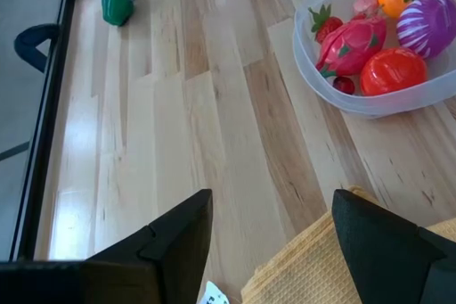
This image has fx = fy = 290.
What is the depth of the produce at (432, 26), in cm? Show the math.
Real size ≈ 5.0 cm
Edges: (406, 8), (453, 40)
Size in the image = √((453 − 406)² + (40 − 8)²) = 57 px
Depth = focal length × real size ÷ size in the image = 290 × 5.0 ÷ 57 = 25.4 cm
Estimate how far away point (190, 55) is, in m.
0.421
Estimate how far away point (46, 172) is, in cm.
42.3
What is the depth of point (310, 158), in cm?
29.4
